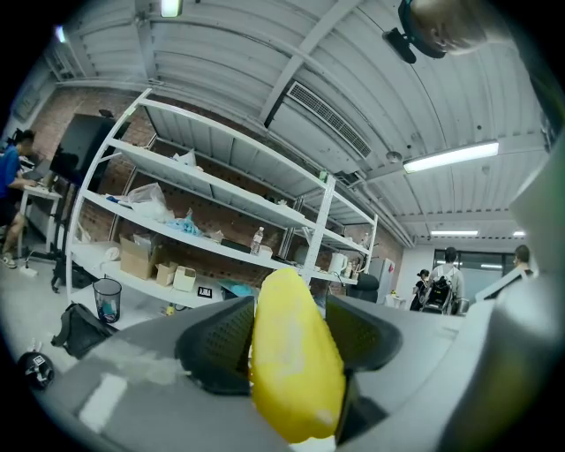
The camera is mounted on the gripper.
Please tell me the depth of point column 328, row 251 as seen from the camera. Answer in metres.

2.003 m

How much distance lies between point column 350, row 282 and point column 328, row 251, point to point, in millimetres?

703 mm

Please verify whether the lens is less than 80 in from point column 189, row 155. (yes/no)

Yes

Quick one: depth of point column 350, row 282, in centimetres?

135.4 cm

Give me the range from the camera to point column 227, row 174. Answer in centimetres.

136.4 cm

